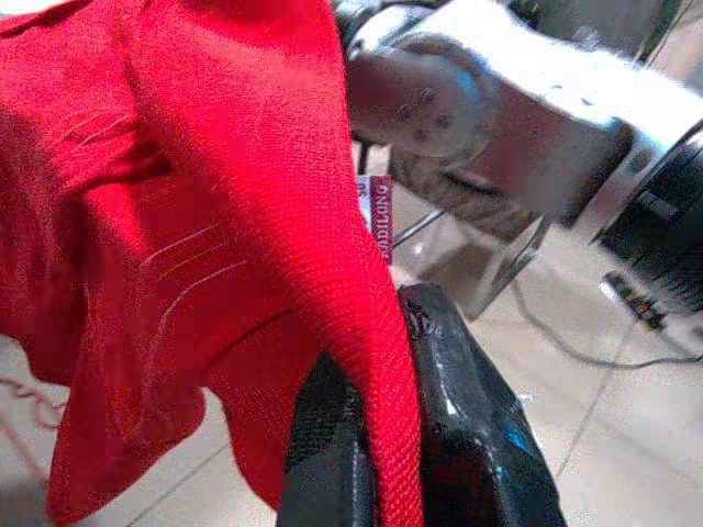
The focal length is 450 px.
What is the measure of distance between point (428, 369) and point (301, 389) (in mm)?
20

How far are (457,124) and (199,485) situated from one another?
0.83m

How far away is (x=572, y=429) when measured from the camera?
95.6cm

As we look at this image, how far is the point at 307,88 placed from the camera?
10.2 cm

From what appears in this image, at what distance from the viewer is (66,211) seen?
0.15 m

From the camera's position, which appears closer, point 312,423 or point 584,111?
point 312,423

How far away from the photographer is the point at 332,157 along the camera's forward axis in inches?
3.21

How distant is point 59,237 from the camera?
0.16 m

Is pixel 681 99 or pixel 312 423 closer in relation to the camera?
pixel 312 423

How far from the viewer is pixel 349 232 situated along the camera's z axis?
71 mm

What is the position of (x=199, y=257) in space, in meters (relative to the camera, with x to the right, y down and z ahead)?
(-0.044, -0.002, 0.126)

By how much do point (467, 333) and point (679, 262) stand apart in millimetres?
122

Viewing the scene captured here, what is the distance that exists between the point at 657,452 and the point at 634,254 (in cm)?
102.4

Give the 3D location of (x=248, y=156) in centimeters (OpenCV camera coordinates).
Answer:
(-2.0, -2.0, 8.4)

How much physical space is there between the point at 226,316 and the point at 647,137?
0.464 feet

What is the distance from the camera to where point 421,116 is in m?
0.16

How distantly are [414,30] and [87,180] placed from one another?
124mm

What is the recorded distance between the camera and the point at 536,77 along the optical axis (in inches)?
5.80

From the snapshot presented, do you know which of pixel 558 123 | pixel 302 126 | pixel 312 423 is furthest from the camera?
pixel 558 123

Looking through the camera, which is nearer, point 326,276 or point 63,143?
point 326,276

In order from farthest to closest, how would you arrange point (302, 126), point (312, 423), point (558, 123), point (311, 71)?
point (558, 123)
point (311, 71)
point (302, 126)
point (312, 423)

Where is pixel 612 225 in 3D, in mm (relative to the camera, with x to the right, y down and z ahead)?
(92, -14, 159)

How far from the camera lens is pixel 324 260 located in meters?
0.07
